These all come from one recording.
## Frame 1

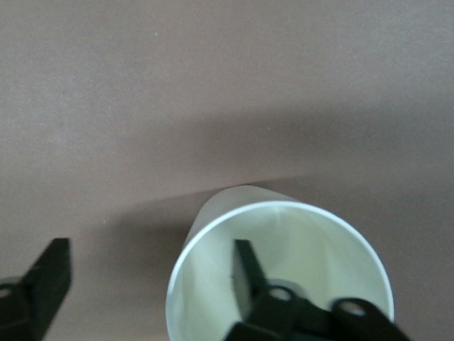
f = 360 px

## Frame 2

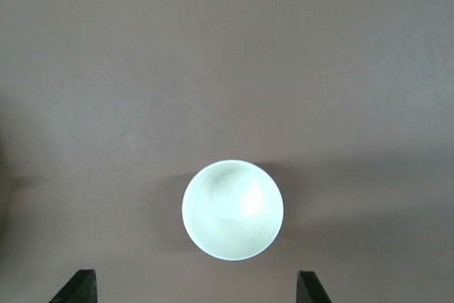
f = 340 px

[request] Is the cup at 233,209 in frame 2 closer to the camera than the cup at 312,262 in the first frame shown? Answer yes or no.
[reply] No.
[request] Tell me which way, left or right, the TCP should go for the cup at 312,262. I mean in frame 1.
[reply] right
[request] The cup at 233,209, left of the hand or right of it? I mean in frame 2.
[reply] right
